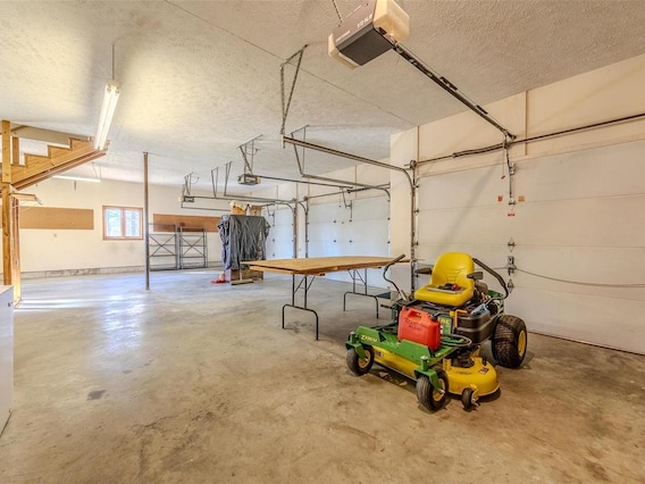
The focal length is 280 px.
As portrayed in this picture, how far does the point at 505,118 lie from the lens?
13.3ft

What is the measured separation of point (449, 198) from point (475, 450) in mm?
3737

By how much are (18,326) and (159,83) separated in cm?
395

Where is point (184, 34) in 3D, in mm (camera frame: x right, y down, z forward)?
(-1369, -2055, 2775)

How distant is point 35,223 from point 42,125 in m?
5.50

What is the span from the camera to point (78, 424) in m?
1.90

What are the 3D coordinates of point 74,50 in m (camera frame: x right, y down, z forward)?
(-2.64, -2.04, 2.96)

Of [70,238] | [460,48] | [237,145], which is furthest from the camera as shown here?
[70,238]

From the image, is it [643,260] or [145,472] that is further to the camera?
[643,260]

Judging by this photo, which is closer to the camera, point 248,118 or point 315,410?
point 315,410

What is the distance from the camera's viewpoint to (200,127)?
5.20m

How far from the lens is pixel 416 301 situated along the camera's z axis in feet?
9.39

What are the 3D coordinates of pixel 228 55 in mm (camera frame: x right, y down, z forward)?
(-1039, -2069, 3105)

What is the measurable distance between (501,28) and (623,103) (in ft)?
5.88

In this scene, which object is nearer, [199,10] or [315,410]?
[315,410]

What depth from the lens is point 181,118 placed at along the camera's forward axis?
480 cm

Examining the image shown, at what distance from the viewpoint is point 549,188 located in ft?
12.0

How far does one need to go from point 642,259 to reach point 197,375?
186 inches

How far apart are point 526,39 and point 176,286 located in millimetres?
8072

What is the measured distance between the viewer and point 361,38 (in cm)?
167

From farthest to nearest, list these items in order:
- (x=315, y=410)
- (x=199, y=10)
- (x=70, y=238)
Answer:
(x=70, y=238) → (x=199, y=10) → (x=315, y=410)

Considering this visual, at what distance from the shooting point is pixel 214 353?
3.06 m

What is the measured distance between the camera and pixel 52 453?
1628mm
